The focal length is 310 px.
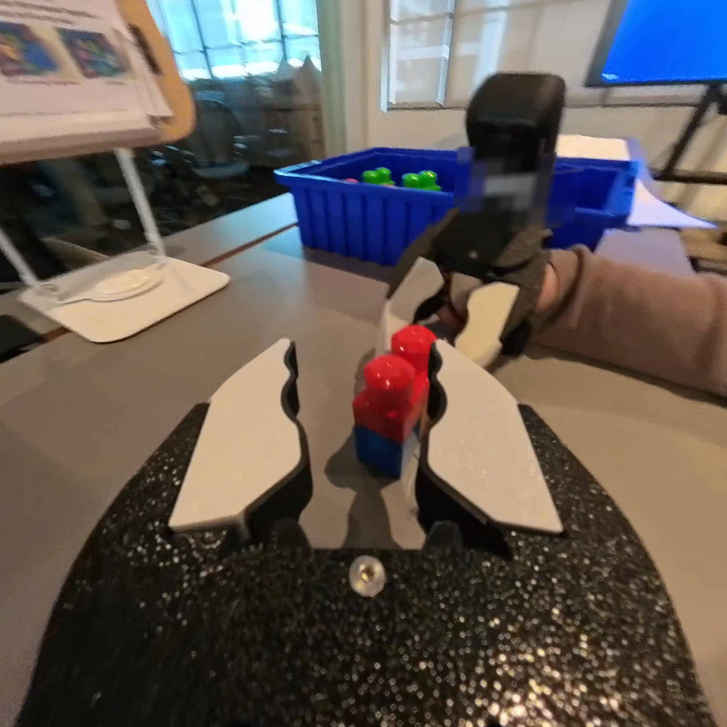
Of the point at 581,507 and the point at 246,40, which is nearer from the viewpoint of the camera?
the point at 581,507

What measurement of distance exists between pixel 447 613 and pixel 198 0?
6.562m

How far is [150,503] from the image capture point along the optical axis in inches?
2.51

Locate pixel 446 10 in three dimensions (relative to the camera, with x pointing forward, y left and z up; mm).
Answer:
(2982, -816, 3449)

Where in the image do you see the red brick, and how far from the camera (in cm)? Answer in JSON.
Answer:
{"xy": [389, 401], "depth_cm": 15.5}

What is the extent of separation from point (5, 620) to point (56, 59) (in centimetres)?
44.3

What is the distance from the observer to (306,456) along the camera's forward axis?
7.4 centimetres

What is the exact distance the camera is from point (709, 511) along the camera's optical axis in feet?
0.565

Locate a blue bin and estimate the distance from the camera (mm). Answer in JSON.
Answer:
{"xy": [373, 224], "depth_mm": 392}

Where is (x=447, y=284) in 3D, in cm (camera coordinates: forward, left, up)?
(23.9, -6.6, 6.2)

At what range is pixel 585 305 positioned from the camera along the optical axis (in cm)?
24.5

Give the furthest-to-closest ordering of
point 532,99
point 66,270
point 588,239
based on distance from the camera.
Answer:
point 66,270, point 588,239, point 532,99

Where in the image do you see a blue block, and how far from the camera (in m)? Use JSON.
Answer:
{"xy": [379, 452], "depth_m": 0.183}

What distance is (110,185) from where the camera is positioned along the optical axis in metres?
2.456

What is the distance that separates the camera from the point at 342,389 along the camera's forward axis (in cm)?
25.3

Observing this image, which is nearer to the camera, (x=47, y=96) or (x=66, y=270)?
(x=47, y=96)

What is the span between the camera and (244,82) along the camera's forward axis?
128.89 inches

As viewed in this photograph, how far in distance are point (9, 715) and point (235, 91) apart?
4.495 meters

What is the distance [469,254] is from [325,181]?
262 millimetres

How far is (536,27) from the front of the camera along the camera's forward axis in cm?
275.6
